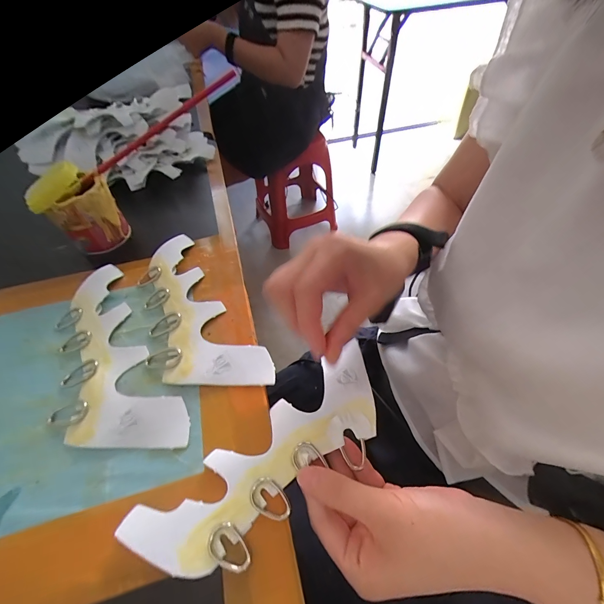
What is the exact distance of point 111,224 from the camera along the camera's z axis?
13.59 inches

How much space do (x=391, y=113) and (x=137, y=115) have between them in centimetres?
186.6

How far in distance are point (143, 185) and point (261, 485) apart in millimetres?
428

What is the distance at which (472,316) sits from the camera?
0.272 meters

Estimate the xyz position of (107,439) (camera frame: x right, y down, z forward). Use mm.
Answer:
(-148, 104, 229)

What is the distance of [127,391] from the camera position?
0.255 m

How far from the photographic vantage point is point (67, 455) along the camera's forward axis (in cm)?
22.8

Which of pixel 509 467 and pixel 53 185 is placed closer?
pixel 509 467

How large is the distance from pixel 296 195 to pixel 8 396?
1.583 m

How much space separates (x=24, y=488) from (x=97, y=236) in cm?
24.8

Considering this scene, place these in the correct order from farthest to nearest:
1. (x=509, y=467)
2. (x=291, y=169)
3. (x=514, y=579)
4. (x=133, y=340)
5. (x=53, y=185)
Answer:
(x=291, y=169) > (x=53, y=185) > (x=133, y=340) > (x=509, y=467) > (x=514, y=579)

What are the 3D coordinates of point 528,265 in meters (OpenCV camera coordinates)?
(0.163, -0.026, 0.218)

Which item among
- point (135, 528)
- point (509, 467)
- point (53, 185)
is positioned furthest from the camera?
point (53, 185)

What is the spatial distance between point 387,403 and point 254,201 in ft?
4.488

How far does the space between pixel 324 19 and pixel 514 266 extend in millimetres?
1071

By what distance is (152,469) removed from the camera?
22.1 cm

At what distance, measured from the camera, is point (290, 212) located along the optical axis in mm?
1694

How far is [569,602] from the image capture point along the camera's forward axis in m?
0.162

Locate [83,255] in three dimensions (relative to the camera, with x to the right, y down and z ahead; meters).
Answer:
(-0.257, -0.054, 0.356)

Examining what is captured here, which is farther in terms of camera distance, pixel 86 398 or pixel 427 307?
pixel 427 307

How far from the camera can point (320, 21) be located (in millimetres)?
874

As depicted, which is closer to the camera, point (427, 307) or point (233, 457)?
point (233, 457)

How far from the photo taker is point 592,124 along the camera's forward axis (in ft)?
0.590
